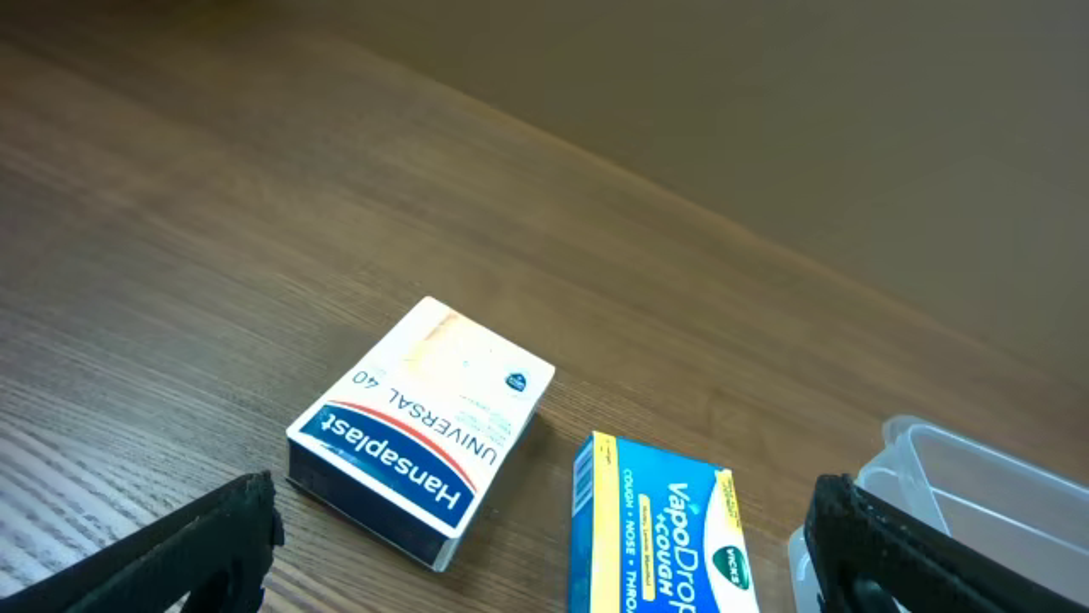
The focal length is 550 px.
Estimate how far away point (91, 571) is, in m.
0.062
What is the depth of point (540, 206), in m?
0.494
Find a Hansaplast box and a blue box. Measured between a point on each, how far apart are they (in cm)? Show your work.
Hansaplast box: at (426, 433), depth ≈ 23.2 cm
Blue box: at (662, 537), depth ≈ 24.6 cm
Difference across the image ≈ 11.4 cm
Depth difference = 24.6 - 23.2 = 1.4 cm
Distance = √(difference across the image² + depth difference²) = √(11.4² + 1.4²) = 11.5 cm
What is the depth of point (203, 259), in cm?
31.3
